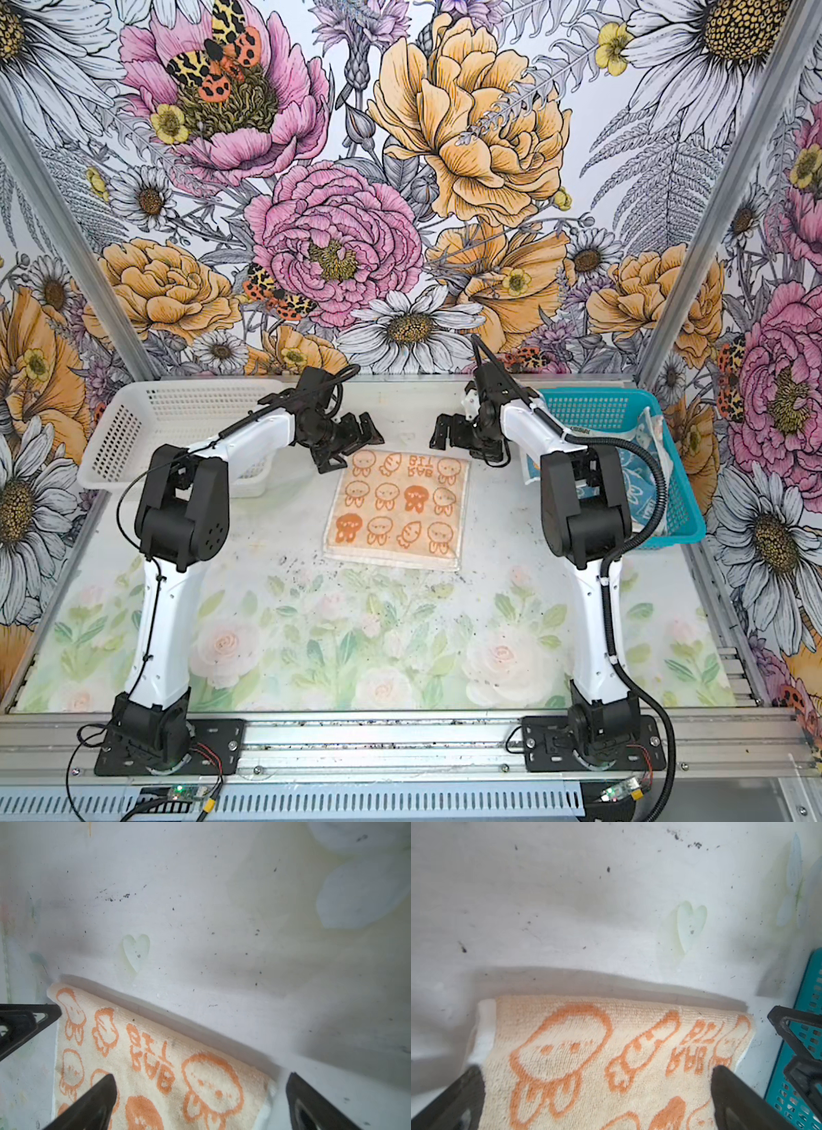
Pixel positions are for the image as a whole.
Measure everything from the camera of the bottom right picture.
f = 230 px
Measure the sideways offset of the peach towel @ (599, 1107) from the jaws. In cm, please.
=> right 0.1
Does the TCP fall short of the peach towel @ (599, 1107) after 5 cm along its heading? Return a boolean.
=> false
